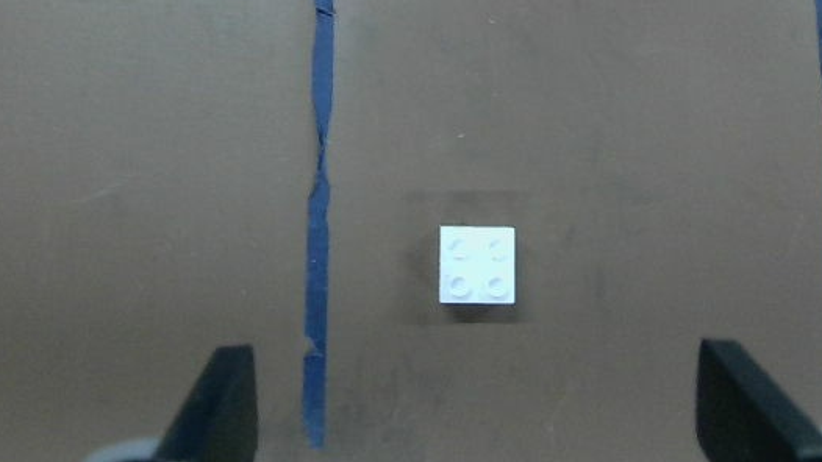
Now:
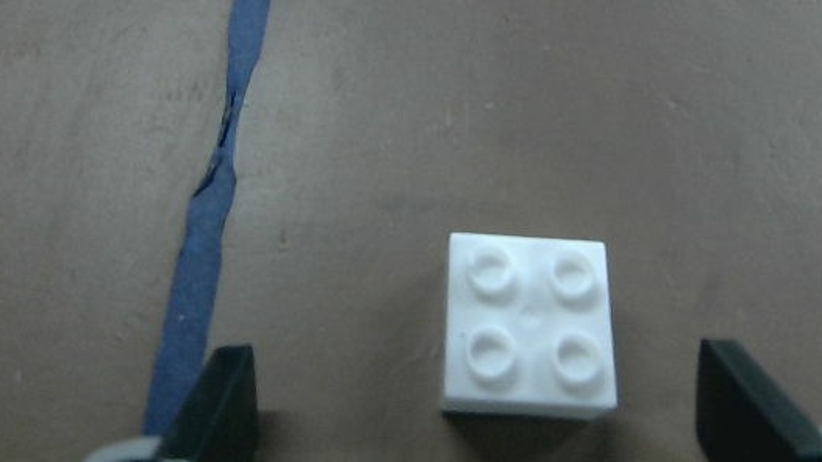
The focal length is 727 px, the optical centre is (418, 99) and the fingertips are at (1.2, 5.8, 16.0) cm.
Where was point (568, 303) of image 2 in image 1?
[494, 259]
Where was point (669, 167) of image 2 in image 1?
[558, 168]
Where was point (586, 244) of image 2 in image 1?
[505, 228]
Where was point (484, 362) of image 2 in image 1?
[456, 289]
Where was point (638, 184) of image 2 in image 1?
[540, 179]
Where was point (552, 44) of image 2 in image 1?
[498, 92]
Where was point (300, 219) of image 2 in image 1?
[366, 207]
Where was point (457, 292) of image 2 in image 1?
[444, 256]
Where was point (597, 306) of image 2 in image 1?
[508, 259]
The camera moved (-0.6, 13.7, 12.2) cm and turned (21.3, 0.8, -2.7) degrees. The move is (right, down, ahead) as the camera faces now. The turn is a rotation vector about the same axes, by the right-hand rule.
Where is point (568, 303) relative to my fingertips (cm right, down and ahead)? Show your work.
Same point in image 1: (494, 259)
Lens distortion: small
Corrected for the turn = (494, 259) rotated by (-21.3, -0.8, 2.7) degrees = (480, 588)
Disparity in y = 588 - 303 = 285 px
Pixels from centre = 588 - 99 = 489 px
Depth = (focal length · move down - pixels from centre · move ahead) / disparity = (727 · 13.7 - 489 · 12.2) / 285 = (9959.9 - 5965.8) / 285 = 3994.1 / 285 = 14.0 cm
Right of the camera = (x - centre x) · depth / focal length = (568 - 418) · 14.0 / 727 = 2.9 cm
Down from the camera = (y - centre y) · depth / focal length = (303 - 99) · 14.0 / 727 = 3.9 cm
From the fingertips = (right, down, depth) - fingertips = (2.9, 3.9, 14.0) - (1.2, 5.8, 16.0) = (1.7, -1.9, -2.0) cm
Between the fingers? no
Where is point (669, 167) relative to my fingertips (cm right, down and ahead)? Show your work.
Same point in image 1: (558, 168)
Lens distortion: small
Corrected for the turn = (558, 168) rotated by (-21.3, -0.8, 2.7) degrees = (552, 472)
Disparity in y = 472 - 167 = 305 px
Pixels from centre = 472 - 99 = 373 px
Depth = (focal length · move down - pixels from centre · move ahead) / disparity = (727 · 13.7 - 373 · 12.2) / 305 = (9959.9 - 4550.6) / 305 = 5409.3 / 305 = 17.7 cm
Right of the camera = (x - centre x) · depth / focal length = (669 - 418) · 17.7 / 727 = 6.1 cm
Down from the camera = (y - centre y) · depth / focal length = (167 - 99) · 17.7 / 727 = 1.7 cm
From the fingertips = (right, down, depth) - fingertips = (6.1, 1.7, 17.7) - (1.2, 5.8, 16.0) = (4.9, -4.1, 1.7) cm
Between the fingers? no
